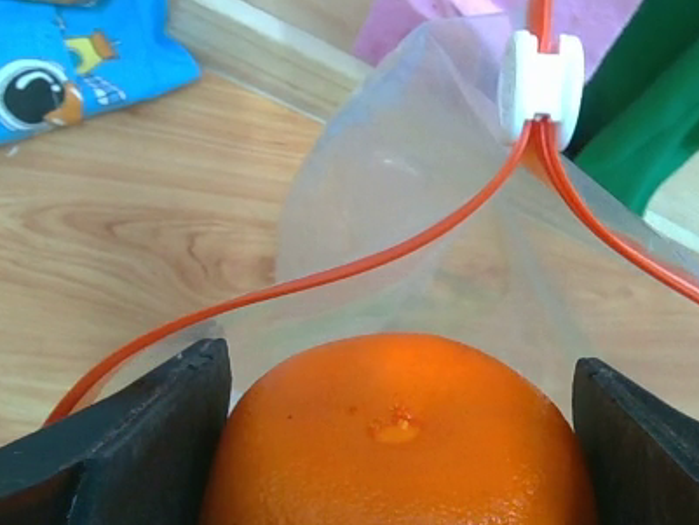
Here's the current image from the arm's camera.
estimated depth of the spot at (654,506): 0.095 meters.
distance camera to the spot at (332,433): 0.107 meters.
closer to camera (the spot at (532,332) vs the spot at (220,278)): The spot at (220,278).
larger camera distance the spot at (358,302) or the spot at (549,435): The spot at (358,302).
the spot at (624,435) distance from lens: 0.109 meters.
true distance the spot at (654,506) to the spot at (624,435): 0.016 meters.
